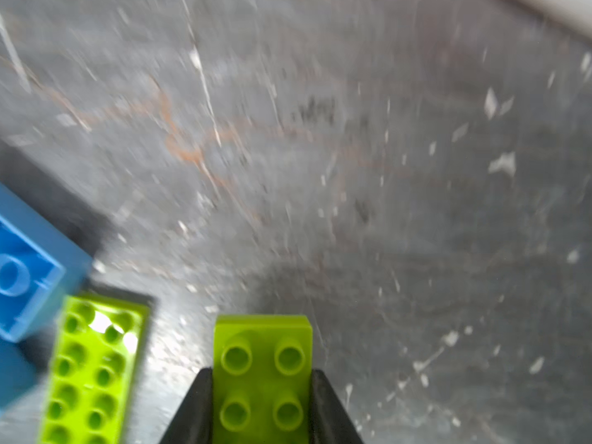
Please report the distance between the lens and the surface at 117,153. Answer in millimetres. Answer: 113 mm
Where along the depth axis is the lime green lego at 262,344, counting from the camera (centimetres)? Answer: 8.4 cm
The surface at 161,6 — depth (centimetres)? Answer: 11.5 cm
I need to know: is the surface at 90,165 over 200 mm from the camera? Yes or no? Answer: no
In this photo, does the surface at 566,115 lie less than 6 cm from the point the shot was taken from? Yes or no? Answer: no
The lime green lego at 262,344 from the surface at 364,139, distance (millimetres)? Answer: 88 mm
